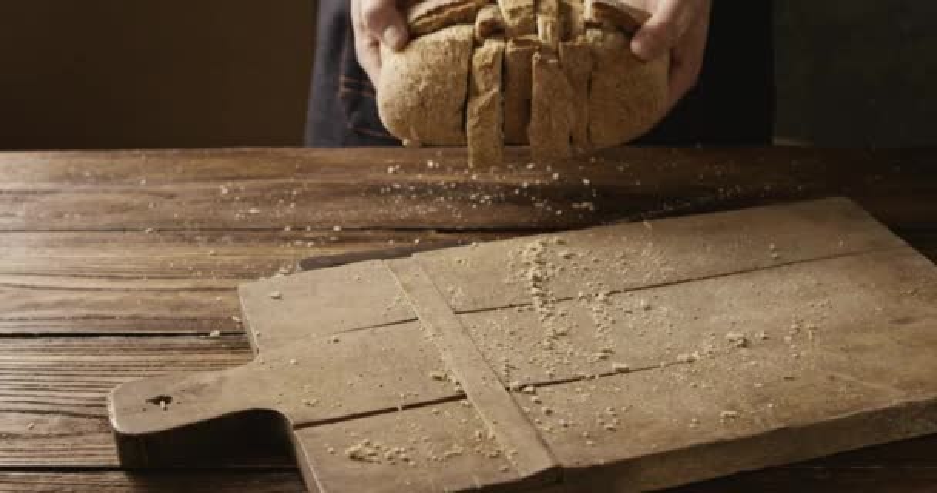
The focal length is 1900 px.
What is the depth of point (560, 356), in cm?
122.8
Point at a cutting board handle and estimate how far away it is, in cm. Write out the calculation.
Position in the image: (181, 401)
Edges: (108, 412), (262, 393)
Size in the image = √((262 − 108)² + (412 − 393)²) = 155 px
Physical size ≈ 9.7 cm
Depth = focal length × physical size ÷ size in the image = 1900 × 9.7 ÷ 155 = 118.9 cm
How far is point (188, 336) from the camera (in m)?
1.306
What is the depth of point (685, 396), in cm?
118.6
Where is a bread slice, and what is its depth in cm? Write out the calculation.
Position in the image: (486, 105)
Edges: (484, 165), (489, 39)
Size in the image = √((489 − 484)² + (165 − 39)²) = 126 px
Physical size ≈ 9.0 cm
Depth = focal length × physical size ÷ size in the image = 1900 × 9.0 ÷ 126 = 135.7 cm
